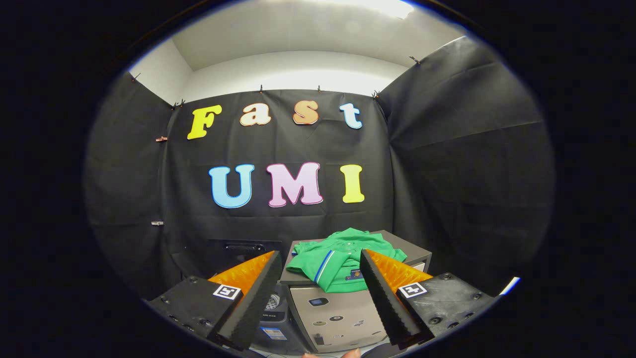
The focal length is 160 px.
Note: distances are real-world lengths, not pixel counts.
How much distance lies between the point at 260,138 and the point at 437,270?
168.3 centimetres

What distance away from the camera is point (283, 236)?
3.386 ft

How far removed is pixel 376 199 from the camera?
119.9cm

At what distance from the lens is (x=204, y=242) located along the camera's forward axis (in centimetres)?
90.9

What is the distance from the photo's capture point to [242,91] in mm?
1145

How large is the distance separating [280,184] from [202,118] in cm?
100.8

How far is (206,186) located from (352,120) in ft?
4.22

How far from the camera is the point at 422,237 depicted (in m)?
0.93

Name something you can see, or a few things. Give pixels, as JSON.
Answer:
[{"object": "grey cabinet", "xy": [338, 313]}, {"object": "washing machine", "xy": [271, 318]}, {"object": "folded green shirt", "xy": [338, 258]}]

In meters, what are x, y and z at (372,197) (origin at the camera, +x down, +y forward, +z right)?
(0.101, 1.194, 0.380)

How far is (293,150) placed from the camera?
112.7 centimetres

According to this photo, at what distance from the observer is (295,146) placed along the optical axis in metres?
1.13

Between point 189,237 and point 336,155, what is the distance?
1371 mm

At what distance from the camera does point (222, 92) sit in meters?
1.11

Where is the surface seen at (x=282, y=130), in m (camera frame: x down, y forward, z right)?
(-0.472, 1.132, -0.295)
